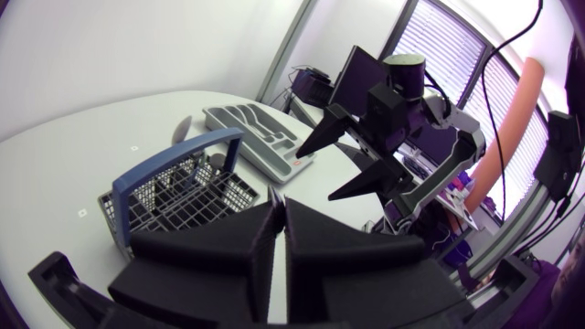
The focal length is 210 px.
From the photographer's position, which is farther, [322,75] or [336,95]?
[322,75]

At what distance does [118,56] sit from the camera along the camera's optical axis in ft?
1.51

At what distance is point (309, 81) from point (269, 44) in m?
0.40

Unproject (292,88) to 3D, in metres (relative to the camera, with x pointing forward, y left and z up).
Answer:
(1.596, -0.065, 0.485)

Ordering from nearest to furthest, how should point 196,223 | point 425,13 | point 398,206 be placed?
point 196,223 → point 398,206 → point 425,13

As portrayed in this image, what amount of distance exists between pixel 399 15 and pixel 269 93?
1.97 m

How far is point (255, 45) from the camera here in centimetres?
111.8

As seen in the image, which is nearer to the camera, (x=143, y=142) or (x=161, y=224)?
(x=161, y=224)

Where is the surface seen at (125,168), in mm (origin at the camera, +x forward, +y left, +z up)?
(371, 360, -44)

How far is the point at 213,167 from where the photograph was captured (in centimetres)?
34.4

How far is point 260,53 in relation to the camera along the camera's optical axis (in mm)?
1223

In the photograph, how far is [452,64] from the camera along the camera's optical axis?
1801 millimetres

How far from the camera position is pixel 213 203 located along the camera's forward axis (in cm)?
27.8

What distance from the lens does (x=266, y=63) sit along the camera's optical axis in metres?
1.37

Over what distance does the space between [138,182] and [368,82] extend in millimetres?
1491

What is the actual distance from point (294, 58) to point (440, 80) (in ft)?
6.18

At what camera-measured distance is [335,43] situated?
1.97 meters

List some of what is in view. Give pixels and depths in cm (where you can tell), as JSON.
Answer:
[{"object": "drawer organizer", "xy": [251, 129]}, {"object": "cutlery basket", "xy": [175, 196], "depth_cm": 26.1}]
